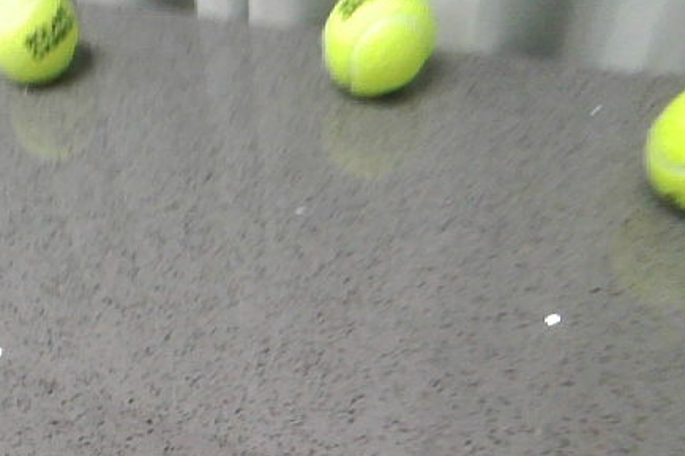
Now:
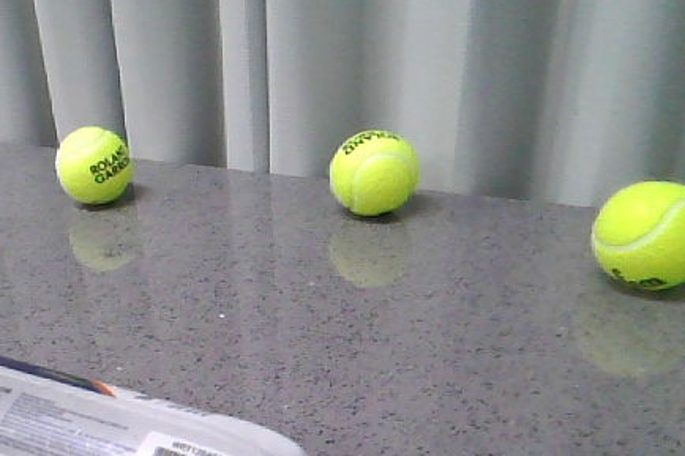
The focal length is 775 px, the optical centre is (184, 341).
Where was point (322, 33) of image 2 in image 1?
out of view
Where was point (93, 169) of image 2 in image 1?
[29, 43]
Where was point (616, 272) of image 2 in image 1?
[672, 196]
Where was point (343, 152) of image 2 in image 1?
[340, 14]
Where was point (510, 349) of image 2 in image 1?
[538, 314]
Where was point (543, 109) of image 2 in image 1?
out of view
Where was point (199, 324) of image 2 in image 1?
[167, 279]
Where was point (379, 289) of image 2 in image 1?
[382, 218]
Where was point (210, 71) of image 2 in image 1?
out of view
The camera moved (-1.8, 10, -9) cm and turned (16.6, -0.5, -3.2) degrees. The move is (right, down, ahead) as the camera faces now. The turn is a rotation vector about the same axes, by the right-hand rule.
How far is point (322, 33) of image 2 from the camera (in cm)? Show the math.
Match in image 1: out of view, so can't triangulate
Depth ≈ 66.5 cm
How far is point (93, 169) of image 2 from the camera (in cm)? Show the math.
Match in image 1: (29, 43)
Lens distortion: small
Corrected for the turn = (29, 43) rotated by (-16.6, 0.5, 3.2) degrees = (56, 274)
Disparity in y = 274 − 169 = 105 px
Pixels from centre = 274 − 341 = -67 px
Depth = (focal length × move down − pixels from centre × move ahead) / disparity = (775 × 10 − (-67) × (-9)) / 105 = (7750 − 603) / 105 = 7147 / 105 = 68.1 cm
